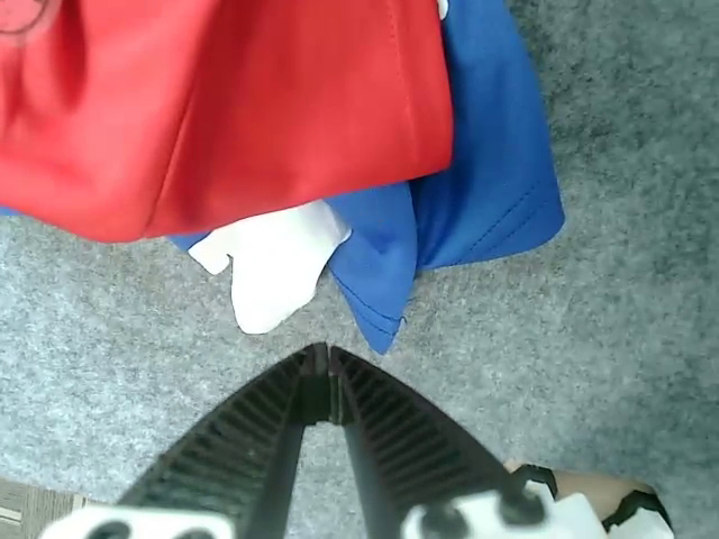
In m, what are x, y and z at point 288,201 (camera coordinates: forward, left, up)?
(0.145, 0.020, 0.020)

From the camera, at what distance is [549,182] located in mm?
170

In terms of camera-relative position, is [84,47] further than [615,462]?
No

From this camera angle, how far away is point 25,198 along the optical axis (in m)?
0.11

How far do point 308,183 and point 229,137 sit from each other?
0.03 meters

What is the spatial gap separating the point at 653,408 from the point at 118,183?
23.9cm

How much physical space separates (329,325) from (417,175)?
3.84 inches

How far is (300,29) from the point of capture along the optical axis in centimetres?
13.5

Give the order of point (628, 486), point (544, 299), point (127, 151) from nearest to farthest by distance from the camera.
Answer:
point (127, 151) → point (544, 299) → point (628, 486)

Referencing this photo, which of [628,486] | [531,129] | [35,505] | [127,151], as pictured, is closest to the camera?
[127,151]

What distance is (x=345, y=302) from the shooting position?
233mm

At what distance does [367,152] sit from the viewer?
0.15m

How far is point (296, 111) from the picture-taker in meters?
0.14

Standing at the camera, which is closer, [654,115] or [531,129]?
[531,129]

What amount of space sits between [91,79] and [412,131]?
8.7 centimetres

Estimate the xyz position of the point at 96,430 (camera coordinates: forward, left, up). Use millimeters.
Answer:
(262, 134, -82)

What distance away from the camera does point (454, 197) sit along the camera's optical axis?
185 millimetres

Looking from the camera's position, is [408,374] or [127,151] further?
[408,374]

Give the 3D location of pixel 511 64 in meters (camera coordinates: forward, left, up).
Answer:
(0.165, -0.050, 0.067)

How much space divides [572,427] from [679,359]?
56 mm

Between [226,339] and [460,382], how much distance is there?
113mm

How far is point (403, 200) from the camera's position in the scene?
16.8 cm

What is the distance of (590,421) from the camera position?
23.6cm
